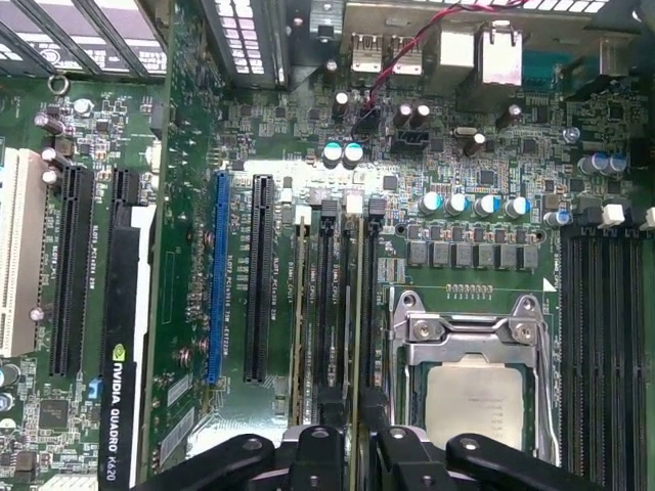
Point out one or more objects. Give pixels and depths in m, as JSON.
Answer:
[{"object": "CPU socket", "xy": [475, 388], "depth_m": 0.175}]

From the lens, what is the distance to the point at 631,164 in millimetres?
194

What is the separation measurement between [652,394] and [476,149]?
0.139m

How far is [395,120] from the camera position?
18.5cm

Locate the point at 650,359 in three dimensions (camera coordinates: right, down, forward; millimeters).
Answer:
(151, 51, 187)

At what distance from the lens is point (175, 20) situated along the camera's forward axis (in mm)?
115

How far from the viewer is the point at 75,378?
0.175 m

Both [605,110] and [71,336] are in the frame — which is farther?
[605,110]

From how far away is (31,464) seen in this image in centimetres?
17.0

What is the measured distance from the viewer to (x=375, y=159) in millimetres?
188

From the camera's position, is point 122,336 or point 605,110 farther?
point 605,110

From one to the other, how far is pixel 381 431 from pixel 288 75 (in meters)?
0.150

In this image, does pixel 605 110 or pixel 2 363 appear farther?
pixel 605 110

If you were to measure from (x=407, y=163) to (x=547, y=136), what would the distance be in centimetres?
7.0

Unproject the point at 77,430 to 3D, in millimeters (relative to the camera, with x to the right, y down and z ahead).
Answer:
(-108, 78, 173)

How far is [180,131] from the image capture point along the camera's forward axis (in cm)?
12.2

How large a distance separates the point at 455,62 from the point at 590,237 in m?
0.100

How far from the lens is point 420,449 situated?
0.332ft
